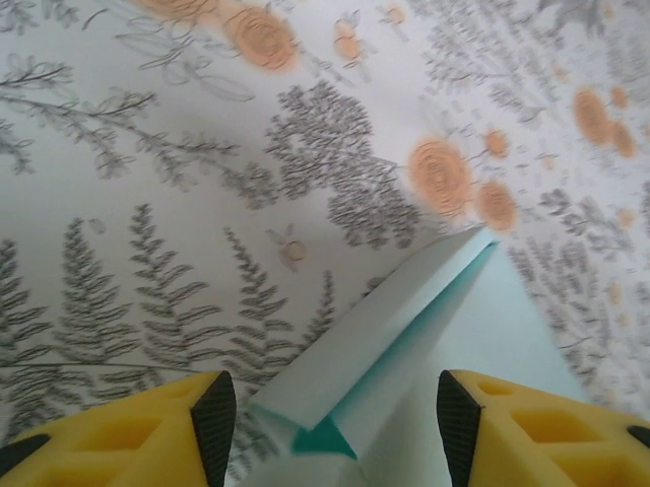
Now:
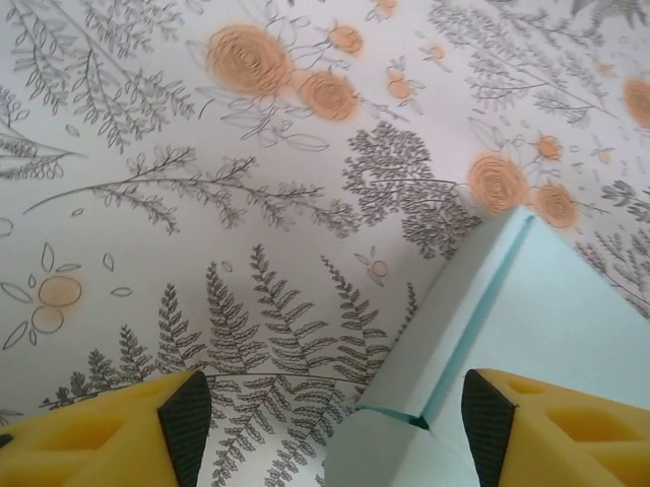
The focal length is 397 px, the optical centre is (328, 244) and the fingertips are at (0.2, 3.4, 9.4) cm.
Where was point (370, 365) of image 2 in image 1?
[268, 363]
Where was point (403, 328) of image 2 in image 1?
[315, 322]
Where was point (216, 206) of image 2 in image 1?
[93, 147]
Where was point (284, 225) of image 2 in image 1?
[183, 184]
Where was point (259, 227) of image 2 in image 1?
[149, 182]
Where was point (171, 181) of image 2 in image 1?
[29, 104]
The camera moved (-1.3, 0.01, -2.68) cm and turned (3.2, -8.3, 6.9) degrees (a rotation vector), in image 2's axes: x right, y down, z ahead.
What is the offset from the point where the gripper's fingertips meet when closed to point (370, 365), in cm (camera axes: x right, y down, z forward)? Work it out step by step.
Match in image 1: (268, 363)
Lens distortion: small
Without the rotation = (268, 363) rotated by (-3.2, 8.3, -6.9) degrees = (341, 389)
Parallax in x = 341 - 370 = -29 px
Pixels from centre = 341 - 328 = 13 px
Depth = (focal length × move right - pixels from centre × move ahead) / parallax = (397 × (-1.3) - 13 × (-2.68)) / (-29) = (-516.1 - (-34.84)) / (-29) = -481.26 / (-29) = 16.6 cm
Right of the camera = (x - centre x) × depth / focal length = (370 - 328) × 16.6 / 397 = 1.8 cm
Down from the camera = (y - centre y) × depth / focal length = (365 - 244) × 16.6 / 397 = 5.1 cm
Offset = (right, down, depth) - fingertips = (1.8, 5.1, 16.6) - (0.2, 3.4, 9.4) = (1.6, 1.7, 7.2) cm
Between the fingers? no
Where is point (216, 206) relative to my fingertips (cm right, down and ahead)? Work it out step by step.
Match in image 1: (93, 147)
Lens distortion: small
Without the rotation = (93, 147) rotated by (-3.2, 8.3, -6.9) degrees = (159, 199)
Parallax in x = 159 - 216 = -57 px
Pixels from centre = 159 - 328 = -169 px
Depth = (focal length × move right - pixels from centre × move ahead) / parallax = (397 × (-1.3) - (-169) × (-2.68)) / (-57) = (-516.1 - 452.92) / (-57) = -969.02 / (-57) = 17.0 cm
Right of the camera = (x - centre x) × depth / focal length = (216 - 328) × 17.0 / 397 = -4.8 cm
Down from the camera = (y - centre y) × depth / focal length = (206 - 244) × 17.0 / 397 = -1.6 cm
Offset = (right, down, depth) - fingertips = (-4.8, -1.6, 17.0) - (0.2, 3.4, 9.4) = (-5.0, -5.0, 7.6) cm
Between the fingers? no
